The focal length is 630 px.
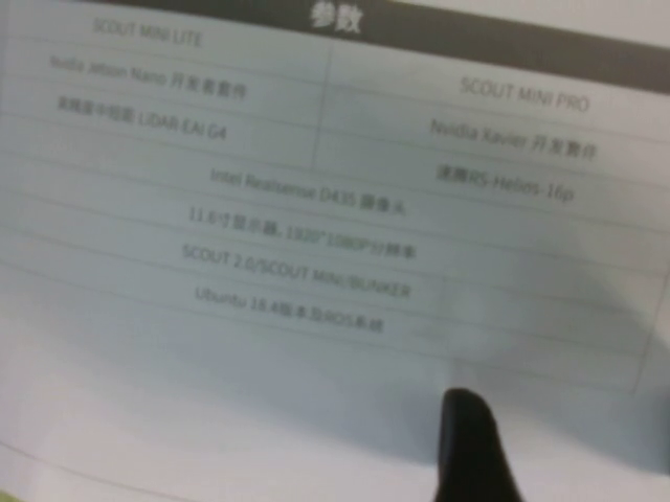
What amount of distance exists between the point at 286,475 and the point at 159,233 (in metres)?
0.062

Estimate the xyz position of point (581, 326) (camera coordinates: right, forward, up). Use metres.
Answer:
(0.050, 0.128, -0.012)

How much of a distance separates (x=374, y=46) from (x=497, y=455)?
0.082 m

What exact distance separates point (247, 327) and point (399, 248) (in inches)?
1.53

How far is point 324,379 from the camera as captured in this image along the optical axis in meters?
0.141

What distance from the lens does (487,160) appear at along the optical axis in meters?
0.127

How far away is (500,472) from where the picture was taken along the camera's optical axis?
0.087m

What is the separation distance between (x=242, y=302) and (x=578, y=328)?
71 millimetres

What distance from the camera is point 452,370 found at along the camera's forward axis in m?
0.135

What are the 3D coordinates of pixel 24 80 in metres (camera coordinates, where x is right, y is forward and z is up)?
(-0.071, 0.147, 0.042)

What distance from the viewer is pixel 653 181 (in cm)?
12.0

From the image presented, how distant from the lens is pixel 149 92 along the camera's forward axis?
0.140m

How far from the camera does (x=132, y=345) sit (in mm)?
150

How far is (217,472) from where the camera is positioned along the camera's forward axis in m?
0.150

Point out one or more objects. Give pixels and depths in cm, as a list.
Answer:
- page (314, 242): 13.7 cm
